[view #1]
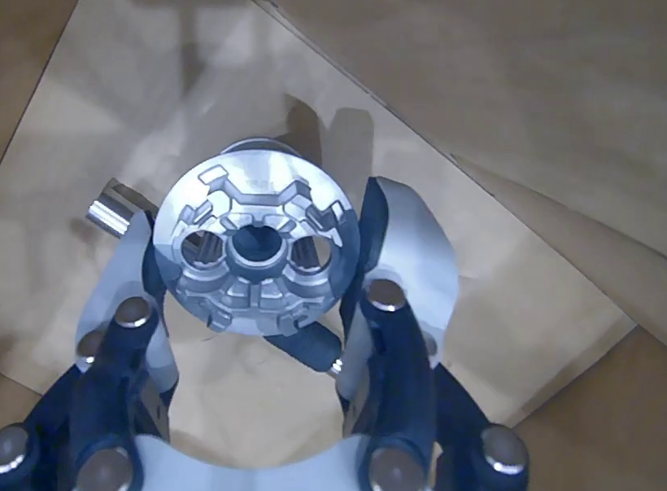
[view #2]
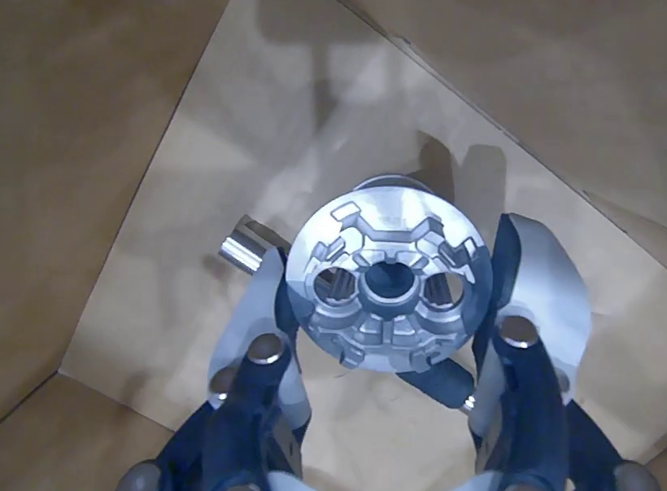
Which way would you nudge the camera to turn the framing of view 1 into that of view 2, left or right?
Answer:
left
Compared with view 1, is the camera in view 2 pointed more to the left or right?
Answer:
left
